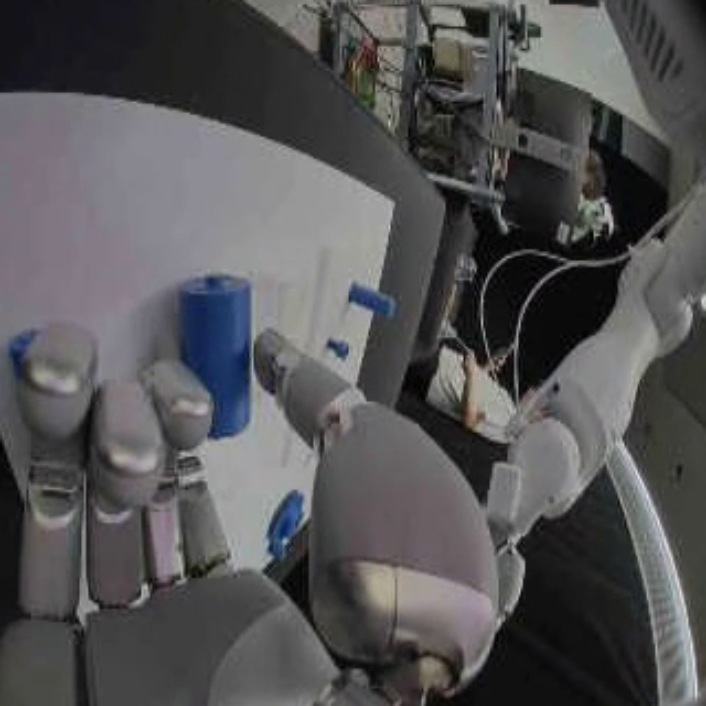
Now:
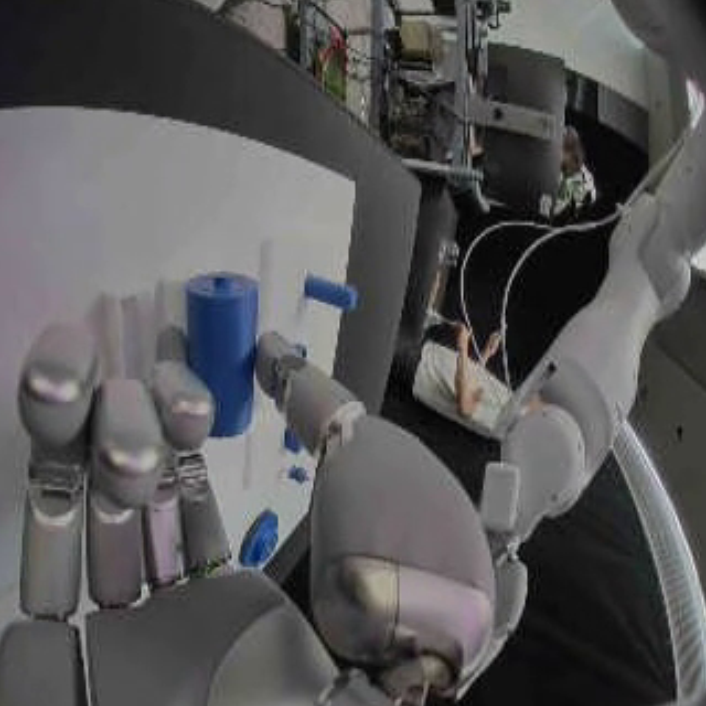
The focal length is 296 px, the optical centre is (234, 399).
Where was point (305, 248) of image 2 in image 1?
[346, 258]
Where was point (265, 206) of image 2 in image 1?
[325, 219]
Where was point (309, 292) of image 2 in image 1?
[353, 299]
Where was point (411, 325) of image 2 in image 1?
[427, 336]
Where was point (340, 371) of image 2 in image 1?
[364, 375]
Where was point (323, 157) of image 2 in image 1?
[369, 178]
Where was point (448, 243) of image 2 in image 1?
[466, 260]
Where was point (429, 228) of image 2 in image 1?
[449, 243]
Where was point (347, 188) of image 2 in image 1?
[386, 206]
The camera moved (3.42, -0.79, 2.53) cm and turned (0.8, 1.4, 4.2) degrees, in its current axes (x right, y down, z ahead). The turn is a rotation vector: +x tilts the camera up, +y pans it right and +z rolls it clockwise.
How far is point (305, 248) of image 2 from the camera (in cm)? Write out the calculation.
Same point in image 1: (346, 258)
Lens distortion: too large to triangulate
Estimated depth ≈ 22.3 cm
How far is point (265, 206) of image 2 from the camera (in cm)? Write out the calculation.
Same point in image 1: (325, 219)
Lens distortion: too large to triangulate
Estimated depth ≈ 17.6 cm
